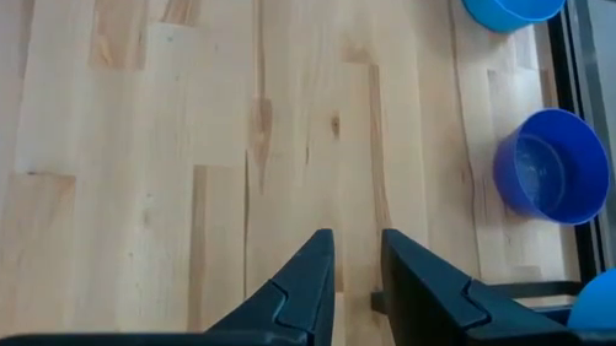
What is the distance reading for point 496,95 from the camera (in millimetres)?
437

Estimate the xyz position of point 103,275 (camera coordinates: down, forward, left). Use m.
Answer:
(0.079, 0.312, 0.157)

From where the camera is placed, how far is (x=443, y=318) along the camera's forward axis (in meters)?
0.064

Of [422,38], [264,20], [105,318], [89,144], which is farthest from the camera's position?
[422,38]

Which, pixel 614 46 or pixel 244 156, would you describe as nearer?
pixel 244 156

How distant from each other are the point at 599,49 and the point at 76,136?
2069 millimetres

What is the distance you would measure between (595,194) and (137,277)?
0.441m

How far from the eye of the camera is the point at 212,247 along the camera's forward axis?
335 mm

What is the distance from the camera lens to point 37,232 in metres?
0.308

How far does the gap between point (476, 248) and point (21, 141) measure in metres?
0.410

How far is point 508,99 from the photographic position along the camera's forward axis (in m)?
0.440

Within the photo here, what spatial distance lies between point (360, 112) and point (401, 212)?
106 millimetres

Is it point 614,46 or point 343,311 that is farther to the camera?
point 614,46

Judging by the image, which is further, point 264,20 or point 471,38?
point 471,38

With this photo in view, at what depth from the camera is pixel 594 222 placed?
0.416 m

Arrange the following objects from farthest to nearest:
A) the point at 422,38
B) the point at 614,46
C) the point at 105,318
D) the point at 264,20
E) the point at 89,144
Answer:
the point at 614,46
the point at 422,38
the point at 264,20
the point at 89,144
the point at 105,318

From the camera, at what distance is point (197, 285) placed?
0.326m

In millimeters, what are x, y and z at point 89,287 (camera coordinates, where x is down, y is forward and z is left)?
(87, 308, 166)

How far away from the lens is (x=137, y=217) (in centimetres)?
32.7

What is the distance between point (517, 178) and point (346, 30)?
0.732 feet

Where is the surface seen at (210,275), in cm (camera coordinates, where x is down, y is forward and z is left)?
(8.4, 33.0, 7.9)

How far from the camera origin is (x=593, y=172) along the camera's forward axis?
406 millimetres

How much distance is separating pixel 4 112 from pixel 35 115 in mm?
21
